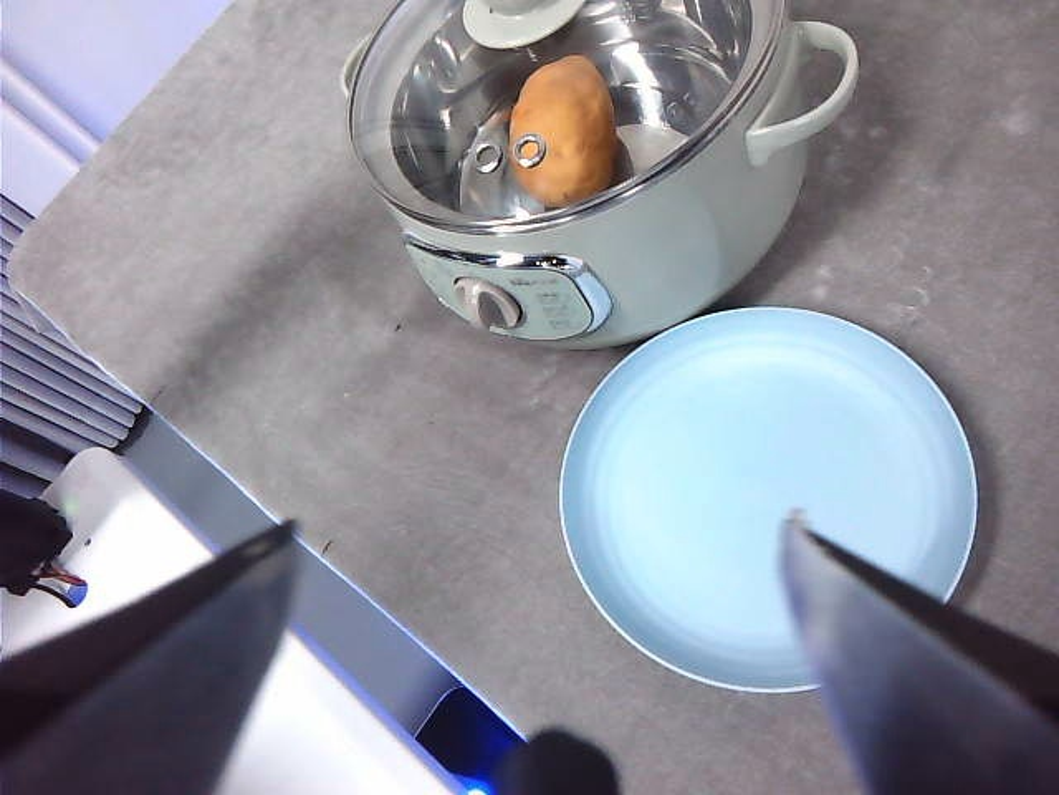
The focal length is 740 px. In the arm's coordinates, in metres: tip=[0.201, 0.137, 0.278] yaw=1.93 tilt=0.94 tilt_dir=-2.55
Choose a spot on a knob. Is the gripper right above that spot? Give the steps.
Knob: pixel (490, 307)
Going straight down, the gripper lands at: (703, 726)
Offset right in the image ~ -0.083 m
Offset up in the image ~ 0.199 m
Image right, in the arm's axes = (cos(yaw), sin(yaw)) = (cos(1.93), sin(1.93)) = (-0.352, 0.936)
Image up, in the arm's axes = (-sin(yaw), cos(yaw)) = (-0.936, -0.352)
Move = offset right * image right + offset up * image up = -0.083 * (-0.352, 0.936) + 0.199 * (-0.936, -0.352) = (-0.157, -0.148) m
Goal = tip + move = (0.201, 0.137) + (-0.157, -0.148) = (0.044, -0.011) m
Distance to move = sqrt((-0.157)**2 + (-0.148)**2) = 0.216 m
Lined up (within 0.02 m)? 0.216 >= 0.02, so no
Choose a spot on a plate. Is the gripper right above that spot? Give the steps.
Plate: pixel (752, 414)
Going straight down, the gripper lands at: (703, 726)
Offset right in the image ~ 0.044 m
Offset up in the image ~ 0.154 m
Image right, in the arm's axes = (cos(yaw), sin(yaw)) = (cos(1.93), sin(1.93)) = (-0.352, 0.936)
Image up, in the arm's axes = (-sin(yaw), cos(yaw)) = (-0.936, -0.352)
Move = offset right * image right + offset up * image up = 0.044 * (-0.352, 0.936) + 0.154 * (-0.936, -0.352) = (-0.160, -0.013) m
Goal = tip + move = (0.201, 0.137) + (-0.160, -0.013) = (0.041, 0.124) m
Distance to move = sqrt((-0.160)**2 + (-0.013)**2) = 0.161 m
Lined up (within 0.02 m)? 0.161 >= 0.02, so no
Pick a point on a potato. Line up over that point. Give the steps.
Potato: pixel (565, 106)
Going straight down, the gripper lands at: (703, 726)
Offset right in the image ~ -0.033 m
Offset up in the image ~ 0.305 m
Image right, in the arm's axes = (cos(yaw), sin(yaw)) = (cos(1.93), sin(1.93)) = (-0.352, 0.936)
Image up, in the arm's axes = (-sin(yaw), cos(yaw)) = (-0.936, -0.352)
Move = offset right * image right + offset up * image up = -0.033 * (-0.352, 0.936) + 0.305 * (-0.936, -0.352) = (-0.274, -0.138) m
Goal = tip + move = (0.201, 0.137) + (-0.274, -0.138) = (-0.073, -0.001) m
Distance to move = sqrt((-0.274)**2 + (-0.138)**2) = 0.307 m
Already lined up (within 0.02 m)? 0.307 >= 0.02, so no
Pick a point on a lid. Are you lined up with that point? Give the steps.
Lid: pixel (679, 65)
Going straight down, the gripper lands at: (703, 726)
Offset right in the image ~ 0.030 m (as if seen from straight overhead; perspective puts the point's pixel left of the landing spot)
Offset up in the image ~ 0.371 m
Image right, in the arm's axes = (cos(yaw), sin(yaw)) = (cos(1.93), sin(1.93)) = (-0.352, 0.936)
Image up, in the arm's axes = (-sin(yaw), cos(yaw)) = (-0.936, -0.352)
Move = offset right * image right + offset up * image up = 0.030 * (-0.352, 0.936) + 0.371 * (-0.936, -0.352) = (-0.358, -0.103) m
Goal = tip + move = (0.201, 0.137) + (-0.358, -0.103) = (-0.157, 0.034) m
Distance to move = sqrt((-0.358)**2 + (-0.103)**2) = 0.373 m
Lined up (within 0.02 m)? 0.373 >= 0.02, so no
